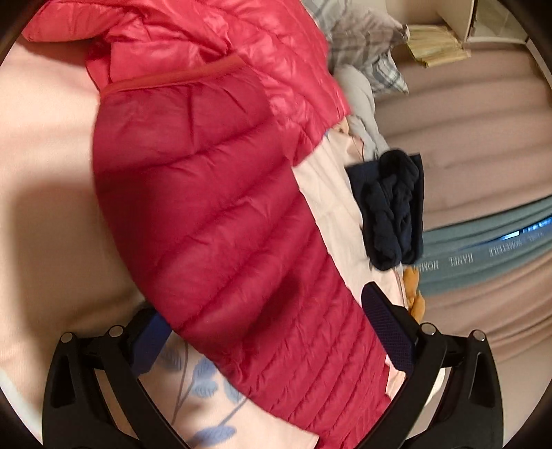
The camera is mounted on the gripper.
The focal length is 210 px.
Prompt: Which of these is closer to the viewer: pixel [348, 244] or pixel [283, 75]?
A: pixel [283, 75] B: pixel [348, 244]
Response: A: pixel [283, 75]

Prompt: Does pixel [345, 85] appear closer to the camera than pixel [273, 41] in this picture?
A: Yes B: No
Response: B: No

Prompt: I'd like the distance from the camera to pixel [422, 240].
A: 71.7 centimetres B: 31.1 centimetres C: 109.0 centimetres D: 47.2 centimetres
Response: D: 47.2 centimetres

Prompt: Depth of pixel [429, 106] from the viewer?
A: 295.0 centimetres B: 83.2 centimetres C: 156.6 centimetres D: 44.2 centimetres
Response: B: 83.2 centimetres

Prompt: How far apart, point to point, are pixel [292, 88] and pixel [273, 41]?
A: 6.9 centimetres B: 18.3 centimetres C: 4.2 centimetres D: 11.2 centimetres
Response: C: 4.2 centimetres

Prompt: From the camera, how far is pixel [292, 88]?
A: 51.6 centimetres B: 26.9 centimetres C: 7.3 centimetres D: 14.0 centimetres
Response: D: 14.0 centimetres

